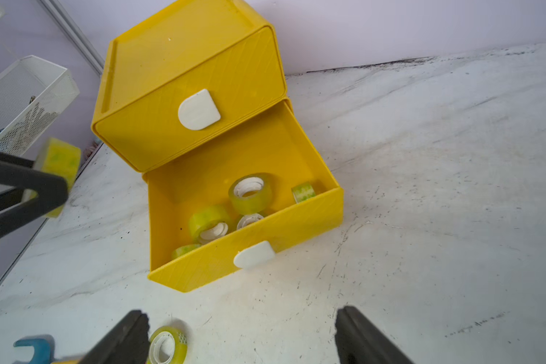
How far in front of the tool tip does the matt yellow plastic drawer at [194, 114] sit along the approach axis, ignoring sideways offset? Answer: about 17.9 centimeters
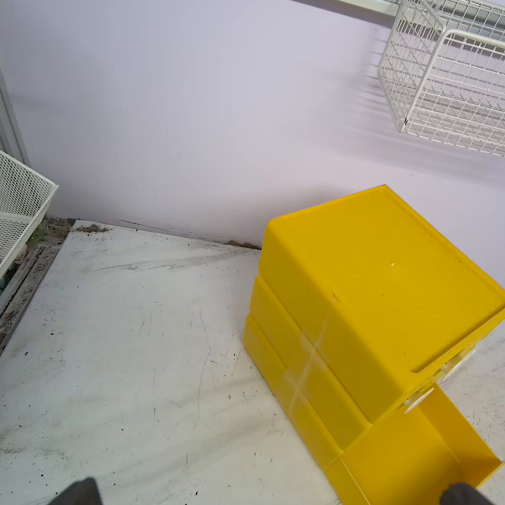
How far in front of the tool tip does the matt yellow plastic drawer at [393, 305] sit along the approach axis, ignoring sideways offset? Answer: about 23.0 centimeters
